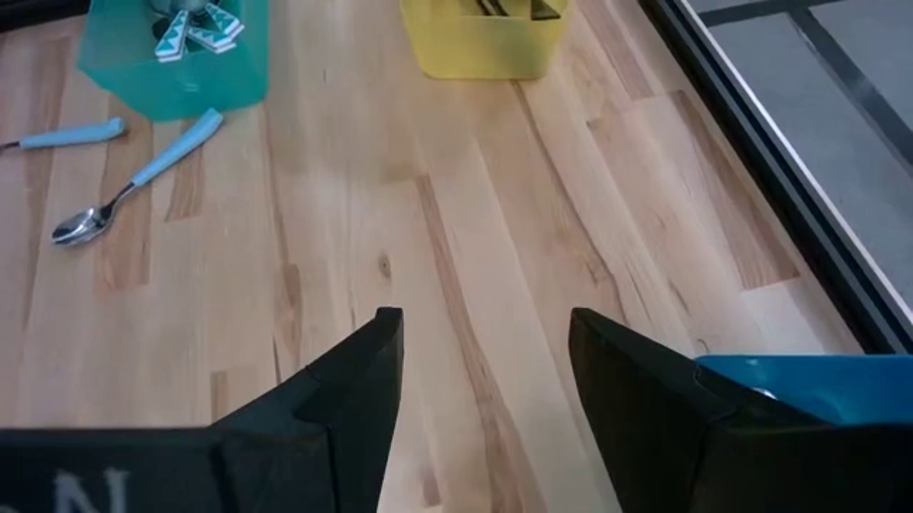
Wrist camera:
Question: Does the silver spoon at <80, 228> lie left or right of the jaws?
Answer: left

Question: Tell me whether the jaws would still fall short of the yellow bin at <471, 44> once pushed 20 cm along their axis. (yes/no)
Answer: yes

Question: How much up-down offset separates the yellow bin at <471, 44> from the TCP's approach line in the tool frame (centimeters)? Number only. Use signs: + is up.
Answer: +8.0

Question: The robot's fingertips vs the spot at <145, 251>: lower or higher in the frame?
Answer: lower

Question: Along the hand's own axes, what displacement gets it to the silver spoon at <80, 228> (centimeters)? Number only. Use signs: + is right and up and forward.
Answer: -29.5, -5.0, +23.7

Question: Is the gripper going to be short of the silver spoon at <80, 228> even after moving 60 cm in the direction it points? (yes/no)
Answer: no

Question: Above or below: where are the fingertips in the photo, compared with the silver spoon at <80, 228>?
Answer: below

